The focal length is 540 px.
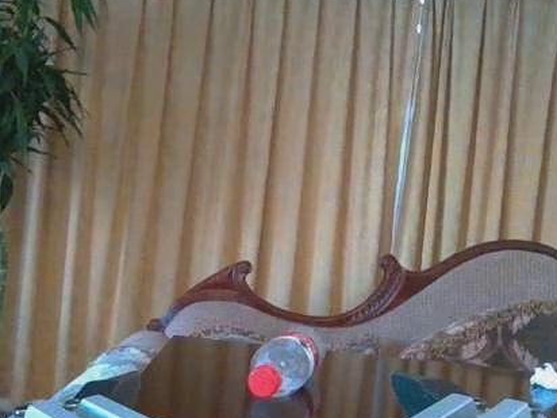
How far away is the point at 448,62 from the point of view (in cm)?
271.0

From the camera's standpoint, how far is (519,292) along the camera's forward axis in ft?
6.60

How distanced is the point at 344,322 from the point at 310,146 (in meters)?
0.94

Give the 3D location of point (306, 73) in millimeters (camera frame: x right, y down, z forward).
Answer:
(129, -644, 2640)

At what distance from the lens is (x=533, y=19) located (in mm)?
2763

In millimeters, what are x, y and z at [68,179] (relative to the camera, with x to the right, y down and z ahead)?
(-1017, -144, 2529)

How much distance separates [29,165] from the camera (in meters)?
2.51

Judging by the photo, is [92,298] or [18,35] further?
[92,298]

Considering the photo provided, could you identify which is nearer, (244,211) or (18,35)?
(18,35)

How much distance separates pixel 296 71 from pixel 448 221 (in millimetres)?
1036

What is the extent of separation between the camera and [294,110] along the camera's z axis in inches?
103.31

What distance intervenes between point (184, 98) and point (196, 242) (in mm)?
699

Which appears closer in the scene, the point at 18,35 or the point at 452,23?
the point at 18,35

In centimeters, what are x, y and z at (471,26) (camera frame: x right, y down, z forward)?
(92.9, -87.9, 273.6)

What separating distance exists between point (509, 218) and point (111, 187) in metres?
1.95

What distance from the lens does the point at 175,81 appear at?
8.515ft

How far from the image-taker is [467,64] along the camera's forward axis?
272.1cm

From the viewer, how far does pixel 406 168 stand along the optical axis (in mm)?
2628

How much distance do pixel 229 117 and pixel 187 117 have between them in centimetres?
20.2

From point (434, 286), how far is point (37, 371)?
6.174 feet

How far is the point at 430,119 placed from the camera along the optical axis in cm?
266.5
